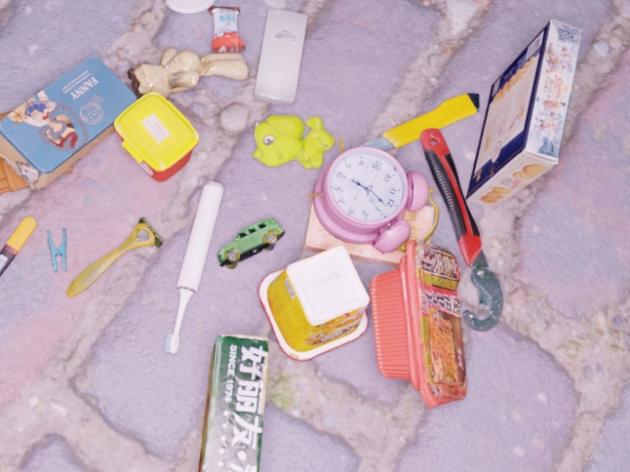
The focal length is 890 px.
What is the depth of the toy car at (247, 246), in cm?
110.3
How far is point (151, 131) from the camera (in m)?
1.071
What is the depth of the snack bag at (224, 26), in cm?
118.5
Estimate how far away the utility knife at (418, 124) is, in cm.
118.4
